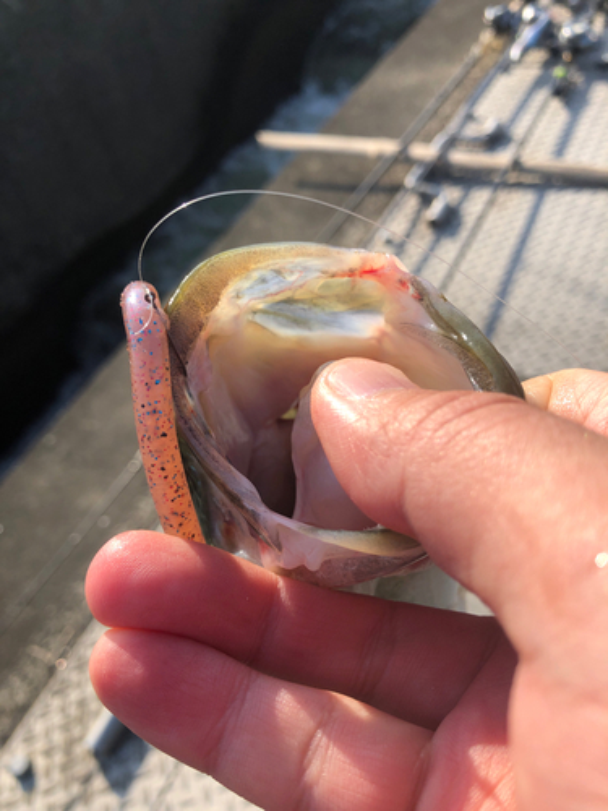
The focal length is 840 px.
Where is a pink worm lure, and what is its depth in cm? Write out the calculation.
Location: (156, 409)
Endpoints: (137, 283), (179, 536)
Size in pixels = sqrt((179 - 137)**2 + (536 - 283)**2) = 256 px
True size ~ 5.3 cm
Distance = focal length * true size / size in pixels = 840 * 5.3 / 256 = 17.4 cm
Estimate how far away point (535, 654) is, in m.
0.152
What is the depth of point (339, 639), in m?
0.216
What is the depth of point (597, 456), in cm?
15.1
